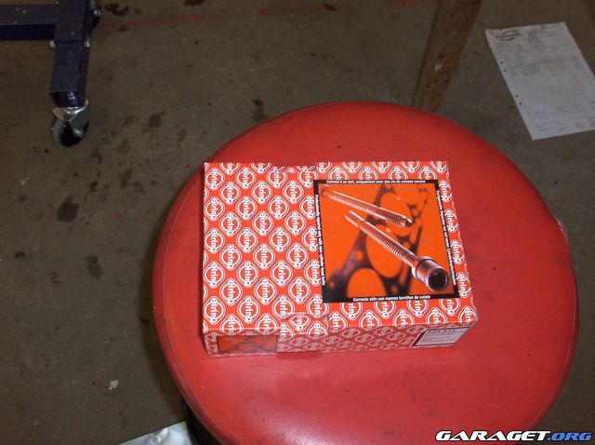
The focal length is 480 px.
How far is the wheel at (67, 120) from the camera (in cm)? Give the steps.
Edges: (87, 100), (60, 145)
Actual size ≈ 9.7 cm
Size in the image = √((87 − 60)² + (145 − 100)²) = 52 px
Depth = focal length × actual size ÷ size in the image = 480 × 9.7 ÷ 52 = 89.5 cm
